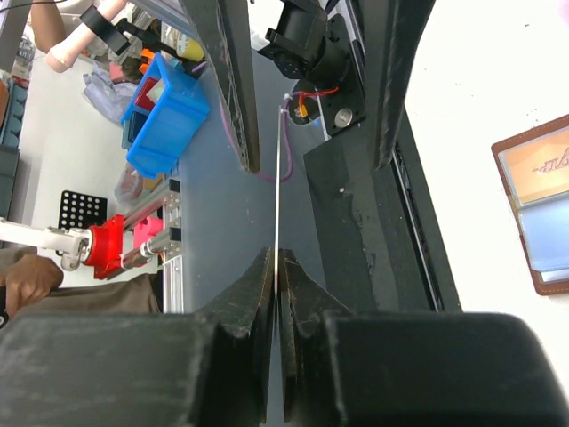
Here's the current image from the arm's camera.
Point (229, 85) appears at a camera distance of 11 centimetres.
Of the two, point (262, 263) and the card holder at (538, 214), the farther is the card holder at (538, 214).
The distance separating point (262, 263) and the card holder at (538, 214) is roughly 30 centimetres.
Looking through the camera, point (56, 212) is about 209 centimetres away.
